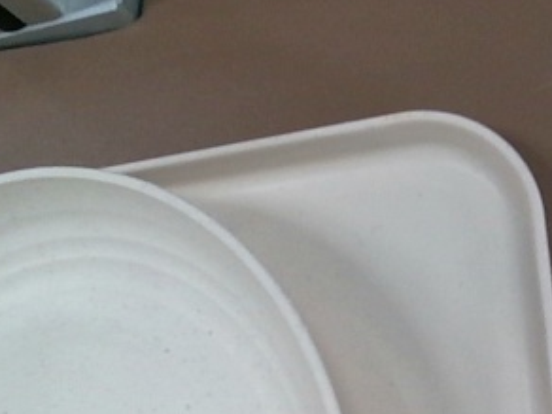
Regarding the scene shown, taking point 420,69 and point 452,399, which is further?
point 420,69

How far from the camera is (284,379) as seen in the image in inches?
7.18

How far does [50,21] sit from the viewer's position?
26.7 cm

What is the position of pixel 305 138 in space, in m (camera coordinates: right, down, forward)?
(0.009, -0.019, 0.208)

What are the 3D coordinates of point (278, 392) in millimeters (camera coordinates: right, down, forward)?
(1, 46, 182)

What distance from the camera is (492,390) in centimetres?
16.9

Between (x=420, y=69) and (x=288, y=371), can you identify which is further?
(x=420, y=69)

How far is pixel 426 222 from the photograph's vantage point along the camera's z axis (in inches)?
7.53

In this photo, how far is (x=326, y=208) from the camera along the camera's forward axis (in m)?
0.205

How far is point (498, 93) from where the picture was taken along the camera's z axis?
0.200 m

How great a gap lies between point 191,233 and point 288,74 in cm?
6.7

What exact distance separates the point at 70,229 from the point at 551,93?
0.137 m

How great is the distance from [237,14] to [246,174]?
60mm

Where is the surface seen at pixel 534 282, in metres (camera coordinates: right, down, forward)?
(0.063, 0.018, 0.171)

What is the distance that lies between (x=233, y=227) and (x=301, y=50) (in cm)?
6.0

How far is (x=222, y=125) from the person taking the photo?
0.235 m

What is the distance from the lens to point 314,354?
16.3 cm

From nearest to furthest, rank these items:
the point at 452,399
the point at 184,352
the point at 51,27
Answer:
the point at 452,399 → the point at 184,352 → the point at 51,27

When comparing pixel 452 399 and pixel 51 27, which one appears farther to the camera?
pixel 51 27

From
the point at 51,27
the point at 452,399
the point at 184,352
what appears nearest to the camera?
the point at 452,399

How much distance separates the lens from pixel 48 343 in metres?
0.218

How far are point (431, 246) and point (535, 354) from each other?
0.039m

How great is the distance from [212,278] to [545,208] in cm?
8.9
